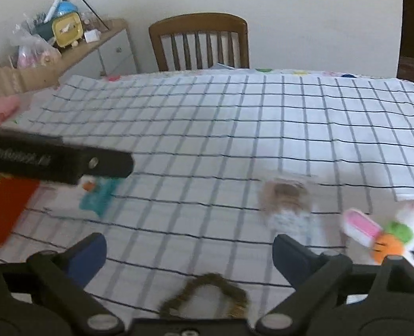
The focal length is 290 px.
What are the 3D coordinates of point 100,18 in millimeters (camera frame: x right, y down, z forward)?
(-508, -731, 1233)

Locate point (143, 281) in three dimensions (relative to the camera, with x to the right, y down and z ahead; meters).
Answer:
(-0.064, 0.116, 0.279)

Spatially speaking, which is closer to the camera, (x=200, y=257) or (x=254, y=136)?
(x=200, y=257)

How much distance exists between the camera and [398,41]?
106.5cm

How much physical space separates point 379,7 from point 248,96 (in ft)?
3.272

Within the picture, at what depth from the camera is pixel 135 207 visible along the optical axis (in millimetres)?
363

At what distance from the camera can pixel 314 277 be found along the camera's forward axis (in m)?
0.077

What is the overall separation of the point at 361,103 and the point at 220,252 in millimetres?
386

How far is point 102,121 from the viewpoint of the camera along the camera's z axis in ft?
1.815

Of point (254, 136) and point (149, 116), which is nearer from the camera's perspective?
point (254, 136)

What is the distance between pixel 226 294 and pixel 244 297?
0.058ft

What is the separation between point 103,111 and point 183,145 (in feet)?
0.789

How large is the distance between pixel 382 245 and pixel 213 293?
15.6 cm

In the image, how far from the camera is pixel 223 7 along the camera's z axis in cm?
114.3

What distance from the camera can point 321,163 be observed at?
0.381 m

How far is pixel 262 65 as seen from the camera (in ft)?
4.247

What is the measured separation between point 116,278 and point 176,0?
121.8 centimetres

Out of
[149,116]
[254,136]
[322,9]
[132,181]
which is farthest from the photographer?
[322,9]

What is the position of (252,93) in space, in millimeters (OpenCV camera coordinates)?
(89, -142, 550)

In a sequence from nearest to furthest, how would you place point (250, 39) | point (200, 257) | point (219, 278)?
point (219, 278), point (200, 257), point (250, 39)

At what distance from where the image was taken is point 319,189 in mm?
344

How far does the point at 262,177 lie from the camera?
0.375 m

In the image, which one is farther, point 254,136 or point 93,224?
point 254,136
